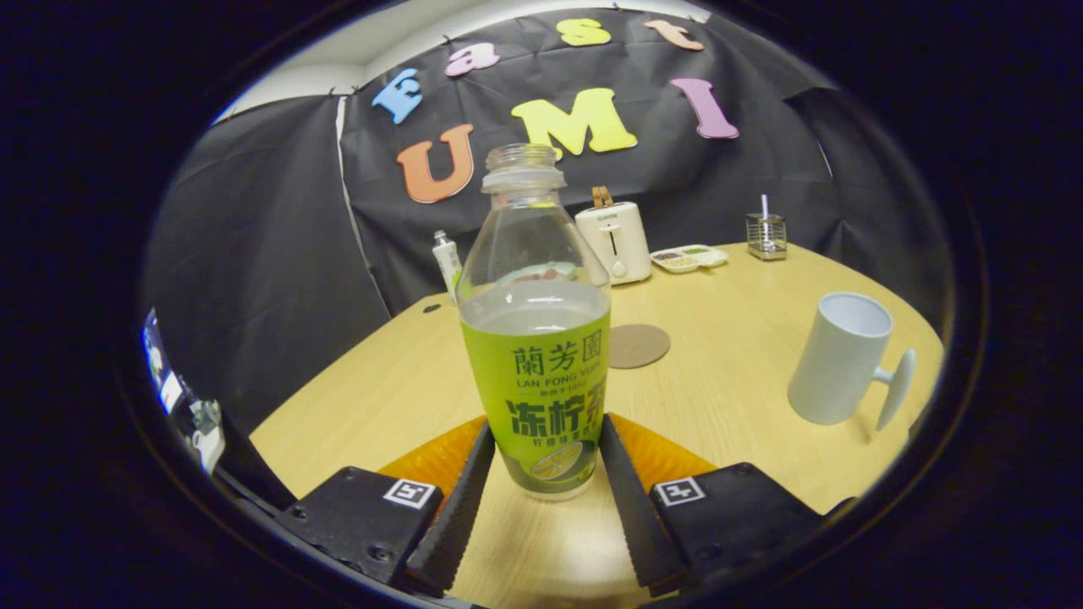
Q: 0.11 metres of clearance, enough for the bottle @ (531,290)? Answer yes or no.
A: Yes.
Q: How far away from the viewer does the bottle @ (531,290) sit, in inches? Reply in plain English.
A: The estimated depth of the bottle @ (531,290) from the camera is 3.5 inches.
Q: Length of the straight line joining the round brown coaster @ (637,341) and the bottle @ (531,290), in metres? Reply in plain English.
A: The distance from the round brown coaster @ (637,341) to the bottle @ (531,290) is 0.242 metres.
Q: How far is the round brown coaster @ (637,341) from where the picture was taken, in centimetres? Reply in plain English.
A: Seen from the camera, the round brown coaster @ (637,341) lies at a depth of 30.1 centimetres.
